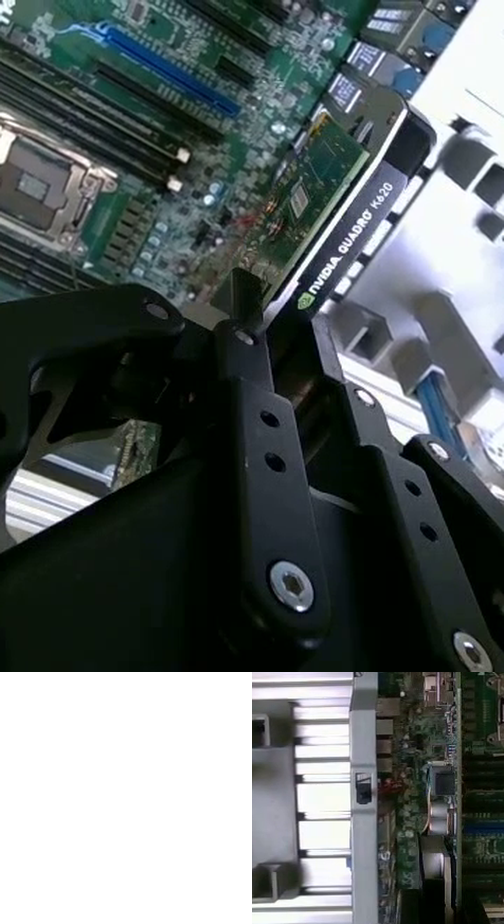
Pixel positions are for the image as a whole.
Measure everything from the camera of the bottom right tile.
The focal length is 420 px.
**Question:** Find the distance between the gpu at <441, 867> and the camera. Reply in plain English.
**Answer:** Roughly 154 millimetres.

**Question:** Less than 210 millimetres from the camera: is that where point <309, 831> is? (Y/N)
**Answer:** N

**Question:** what is distance of point <452, 871> to the camera
Reply in plain English.
**Answer:** That's 154 millimetres.

**Question:** depth of point <384, 736> relative to point <355, 832>, how much more
Reply in plain English.
**Answer:** Point <384, 736> is farther by 120 millimetres.

**Question:** How far back from the lens is point <334, 742>? Reply in plain English.
**Answer:** Approximately 437 millimetres.

**Question:** Does point <256, 673> fall at a range of less than 210 millimetres from the camera? (Y/N)
**Answer:** N

